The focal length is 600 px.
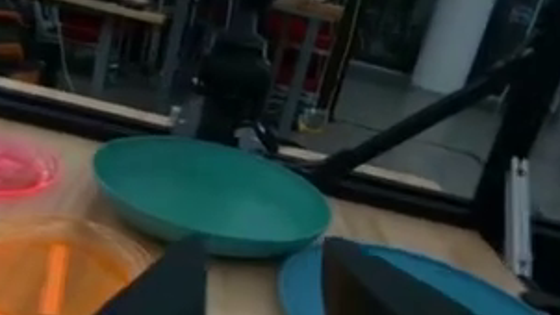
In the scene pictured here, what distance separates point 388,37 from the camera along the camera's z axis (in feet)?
17.834

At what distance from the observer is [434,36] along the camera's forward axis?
5452 mm

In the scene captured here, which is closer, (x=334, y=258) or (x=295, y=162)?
(x=334, y=258)

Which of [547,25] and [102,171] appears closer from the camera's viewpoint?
[102,171]

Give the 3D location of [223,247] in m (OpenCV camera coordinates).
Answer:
(-0.051, 0.079, 0.525)

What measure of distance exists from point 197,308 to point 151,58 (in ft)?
11.671

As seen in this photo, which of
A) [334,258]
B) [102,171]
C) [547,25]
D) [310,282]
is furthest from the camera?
[547,25]

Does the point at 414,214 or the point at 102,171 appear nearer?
the point at 102,171

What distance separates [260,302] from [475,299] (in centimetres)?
22.4

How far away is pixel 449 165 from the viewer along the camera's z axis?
3726mm

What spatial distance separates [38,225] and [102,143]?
0.257 meters

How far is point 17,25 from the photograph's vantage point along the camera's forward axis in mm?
2879

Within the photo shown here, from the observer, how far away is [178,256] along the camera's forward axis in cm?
9.3

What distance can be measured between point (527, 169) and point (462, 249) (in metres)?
0.145

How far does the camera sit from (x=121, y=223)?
1.838 ft

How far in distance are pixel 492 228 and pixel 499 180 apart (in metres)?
0.063

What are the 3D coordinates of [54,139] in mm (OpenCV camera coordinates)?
(-277, -22, 713)

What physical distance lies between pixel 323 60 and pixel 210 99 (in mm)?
3219

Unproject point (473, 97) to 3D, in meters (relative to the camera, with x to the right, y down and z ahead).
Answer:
(0.242, -0.076, 0.787)

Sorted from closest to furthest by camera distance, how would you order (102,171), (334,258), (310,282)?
(334,258)
(310,282)
(102,171)

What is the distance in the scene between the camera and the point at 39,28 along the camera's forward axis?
3.063 metres

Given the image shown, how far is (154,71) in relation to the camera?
3.516m

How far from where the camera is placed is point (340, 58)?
4.102 m
